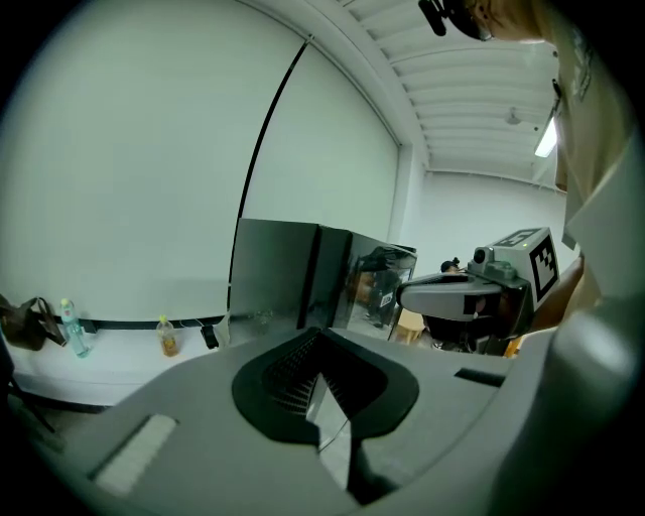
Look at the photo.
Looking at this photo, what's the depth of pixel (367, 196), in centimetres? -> Pixel (367, 196) sits about 142 centimetres away.
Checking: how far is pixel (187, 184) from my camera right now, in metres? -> Maybe 0.50 metres.
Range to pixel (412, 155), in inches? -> That's 66 inches.
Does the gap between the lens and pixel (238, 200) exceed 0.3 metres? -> yes
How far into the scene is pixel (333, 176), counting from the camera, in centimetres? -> Maybe 108 centimetres.
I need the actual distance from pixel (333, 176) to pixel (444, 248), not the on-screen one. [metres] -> 2.34 metres
